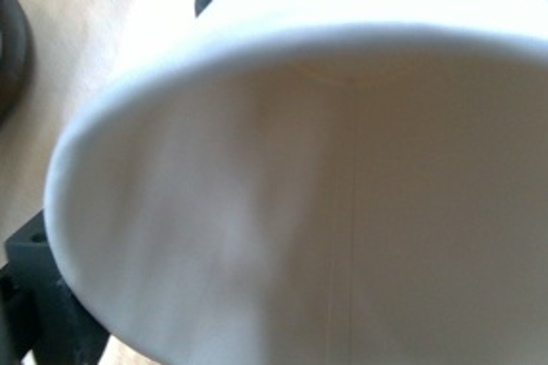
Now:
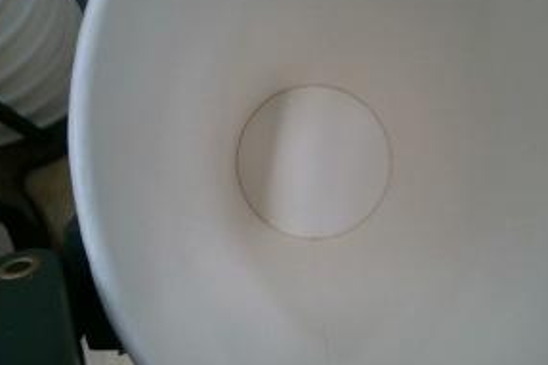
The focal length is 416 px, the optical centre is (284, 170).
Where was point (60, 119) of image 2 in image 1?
out of view
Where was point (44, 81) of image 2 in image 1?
out of view
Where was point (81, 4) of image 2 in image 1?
out of view
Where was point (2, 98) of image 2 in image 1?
out of view
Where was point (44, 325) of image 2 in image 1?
on the gripper
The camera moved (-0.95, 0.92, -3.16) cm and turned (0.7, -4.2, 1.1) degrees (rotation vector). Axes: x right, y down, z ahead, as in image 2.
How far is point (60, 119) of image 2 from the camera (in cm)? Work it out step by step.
In image 1: out of view, so can't triangulate
Estimated depth: about 19.0 cm
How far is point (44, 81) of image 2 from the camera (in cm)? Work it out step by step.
In image 1: out of view, so can't triangulate
Estimated depth: about 16.7 cm
